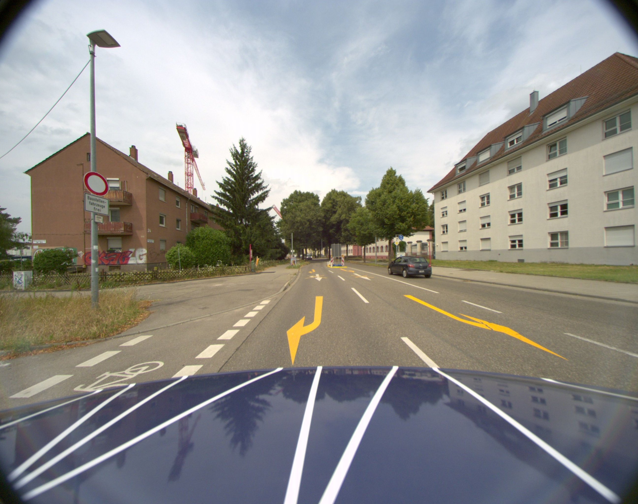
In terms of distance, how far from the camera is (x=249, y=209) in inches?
1266

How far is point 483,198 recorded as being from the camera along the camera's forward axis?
28.2 metres

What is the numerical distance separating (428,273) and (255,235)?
75.6ft

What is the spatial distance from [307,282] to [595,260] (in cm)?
2268

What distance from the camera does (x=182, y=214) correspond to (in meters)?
28.2

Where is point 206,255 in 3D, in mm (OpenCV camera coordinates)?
(-12675, 158, 25019)

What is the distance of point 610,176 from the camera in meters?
16.5

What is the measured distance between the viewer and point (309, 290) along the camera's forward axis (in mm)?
10231

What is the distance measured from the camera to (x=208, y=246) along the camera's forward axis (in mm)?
25152

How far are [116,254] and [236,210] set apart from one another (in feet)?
44.6

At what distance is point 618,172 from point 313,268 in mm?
25419

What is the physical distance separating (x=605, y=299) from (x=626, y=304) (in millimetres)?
728

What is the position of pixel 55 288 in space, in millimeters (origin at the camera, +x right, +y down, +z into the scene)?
(-14307, 1855, 12121)

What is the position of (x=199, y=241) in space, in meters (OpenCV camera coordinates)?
(-13.76, -1.45, 25.46)

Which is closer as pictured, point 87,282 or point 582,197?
point 87,282

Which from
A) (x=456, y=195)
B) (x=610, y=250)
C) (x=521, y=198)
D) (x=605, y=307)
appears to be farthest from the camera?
(x=456, y=195)

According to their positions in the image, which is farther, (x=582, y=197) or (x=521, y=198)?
(x=521, y=198)

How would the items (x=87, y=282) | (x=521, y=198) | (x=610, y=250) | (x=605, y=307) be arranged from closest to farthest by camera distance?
(x=605, y=307) < (x=87, y=282) < (x=610, y=250) < (x=521, y=198)

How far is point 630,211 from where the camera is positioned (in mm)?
15640

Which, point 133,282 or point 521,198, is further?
point 521,198

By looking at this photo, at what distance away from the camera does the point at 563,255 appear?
1957cm

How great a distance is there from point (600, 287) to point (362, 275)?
11461 millimetres

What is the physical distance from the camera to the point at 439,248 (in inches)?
1432
